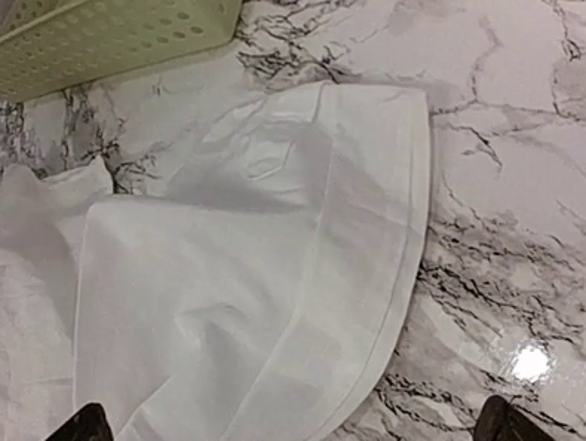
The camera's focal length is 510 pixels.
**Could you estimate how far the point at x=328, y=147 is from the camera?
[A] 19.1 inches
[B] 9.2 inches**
B

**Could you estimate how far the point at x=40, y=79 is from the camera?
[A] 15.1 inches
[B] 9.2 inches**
A

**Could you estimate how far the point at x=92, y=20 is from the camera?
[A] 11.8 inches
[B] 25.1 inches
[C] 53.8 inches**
A

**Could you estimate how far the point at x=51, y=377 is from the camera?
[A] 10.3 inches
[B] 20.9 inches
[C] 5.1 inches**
A

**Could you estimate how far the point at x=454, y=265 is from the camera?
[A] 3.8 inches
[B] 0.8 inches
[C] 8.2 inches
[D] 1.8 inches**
C

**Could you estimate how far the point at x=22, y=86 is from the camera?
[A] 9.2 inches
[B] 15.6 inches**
B

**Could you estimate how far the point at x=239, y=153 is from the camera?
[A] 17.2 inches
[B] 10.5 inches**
B

